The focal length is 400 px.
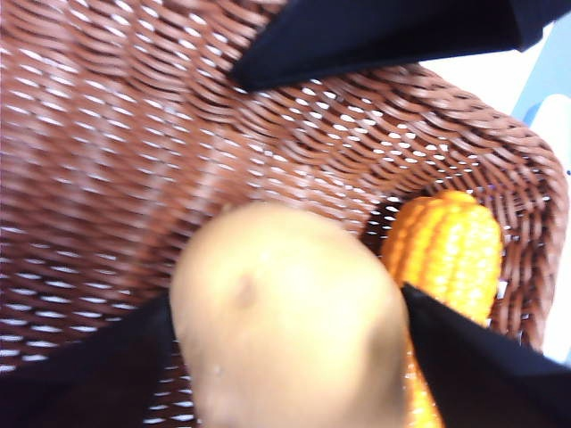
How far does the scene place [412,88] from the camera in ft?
0.584

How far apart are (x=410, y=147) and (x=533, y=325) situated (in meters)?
0.107

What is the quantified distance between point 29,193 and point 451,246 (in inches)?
6.99

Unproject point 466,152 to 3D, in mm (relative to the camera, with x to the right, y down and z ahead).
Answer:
(85, -30, 199)

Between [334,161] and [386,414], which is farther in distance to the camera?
[334,161]

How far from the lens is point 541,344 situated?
0.199m

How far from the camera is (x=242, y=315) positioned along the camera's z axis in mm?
94

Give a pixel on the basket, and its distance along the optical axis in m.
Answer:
[108, 178], 0.164 m

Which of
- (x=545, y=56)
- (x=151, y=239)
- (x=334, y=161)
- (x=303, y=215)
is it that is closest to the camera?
(x=303, y=215)

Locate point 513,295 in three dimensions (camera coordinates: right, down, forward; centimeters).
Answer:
(11.4, 4.2, 21.0)

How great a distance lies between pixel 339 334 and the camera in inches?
3.64

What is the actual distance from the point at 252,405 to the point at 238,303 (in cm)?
2.2

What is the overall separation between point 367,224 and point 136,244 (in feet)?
0.382

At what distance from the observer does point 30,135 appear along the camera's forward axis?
0.151m

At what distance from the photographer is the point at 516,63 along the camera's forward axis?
16.01 inches

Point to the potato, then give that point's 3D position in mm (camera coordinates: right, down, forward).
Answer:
[290, 322], at (0, 24, 91)

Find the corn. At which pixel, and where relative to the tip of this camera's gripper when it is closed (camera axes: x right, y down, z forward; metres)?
(451, 251), offset (0.073, -0.010, 0.054)

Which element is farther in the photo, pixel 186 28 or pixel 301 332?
pixel 186 28

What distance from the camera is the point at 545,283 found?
0.202 metres

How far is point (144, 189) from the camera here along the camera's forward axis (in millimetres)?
171
